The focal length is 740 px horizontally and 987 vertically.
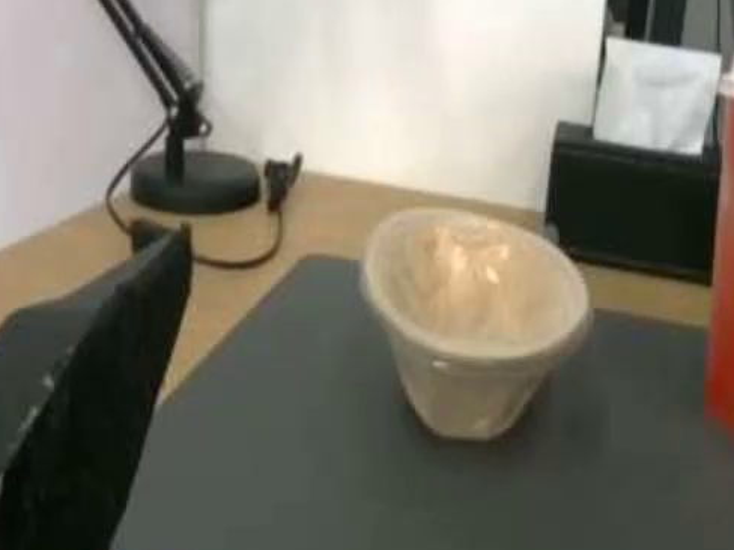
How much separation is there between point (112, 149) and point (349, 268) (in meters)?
0.510

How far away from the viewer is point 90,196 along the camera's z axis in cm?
106.9

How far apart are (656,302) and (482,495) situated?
35.0 centimetres

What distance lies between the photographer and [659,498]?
0.411 m

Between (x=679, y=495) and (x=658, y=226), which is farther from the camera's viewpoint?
(x=658, y=226)

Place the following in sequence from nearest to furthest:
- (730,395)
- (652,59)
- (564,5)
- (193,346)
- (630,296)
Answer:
(730,395), (193,346), (630,296), (652,59), (564,5)

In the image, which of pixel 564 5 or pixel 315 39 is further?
pixel 315 39

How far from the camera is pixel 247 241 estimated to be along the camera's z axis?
747mm

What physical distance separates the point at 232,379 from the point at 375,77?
52.6 cm

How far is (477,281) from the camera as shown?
55.9cm

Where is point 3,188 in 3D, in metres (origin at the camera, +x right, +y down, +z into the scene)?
(-0.537, -0.097, 1.106)

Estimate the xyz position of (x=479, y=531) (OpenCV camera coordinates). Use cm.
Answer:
(5.9, 10.1, 38.2)

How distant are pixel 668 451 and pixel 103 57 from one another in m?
0.852

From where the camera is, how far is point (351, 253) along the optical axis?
73.2 cm

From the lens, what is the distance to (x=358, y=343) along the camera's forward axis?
55.6 centimetres

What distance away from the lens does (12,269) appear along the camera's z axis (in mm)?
647

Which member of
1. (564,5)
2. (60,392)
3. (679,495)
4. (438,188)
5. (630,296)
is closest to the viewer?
(60,392)

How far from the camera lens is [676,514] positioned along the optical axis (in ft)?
1.309

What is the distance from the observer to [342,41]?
3.130 feet

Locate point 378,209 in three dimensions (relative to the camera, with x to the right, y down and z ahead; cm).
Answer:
(1.4, -5.9, 87.0)

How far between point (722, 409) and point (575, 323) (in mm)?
143

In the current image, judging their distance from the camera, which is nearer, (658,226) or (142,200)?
(658,226)

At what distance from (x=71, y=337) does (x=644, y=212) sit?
0.717m
